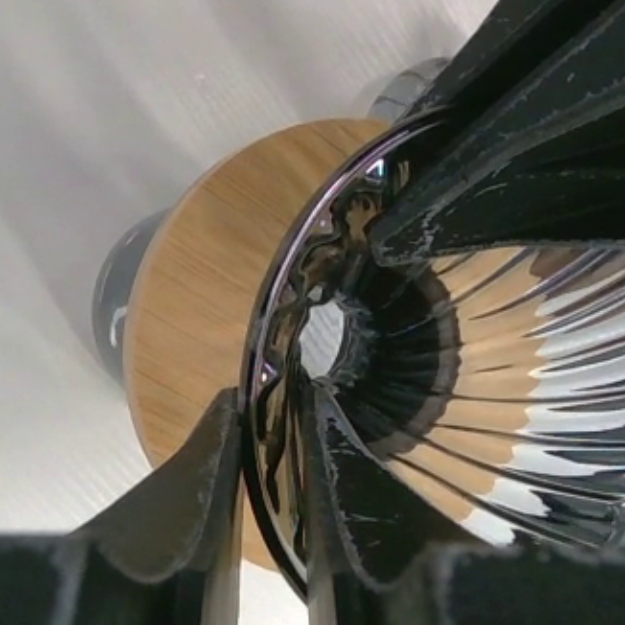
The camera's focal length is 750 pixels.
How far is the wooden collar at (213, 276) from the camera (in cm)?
18.6
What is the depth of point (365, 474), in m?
0.098
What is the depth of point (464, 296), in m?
0.193
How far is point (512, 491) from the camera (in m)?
0.184
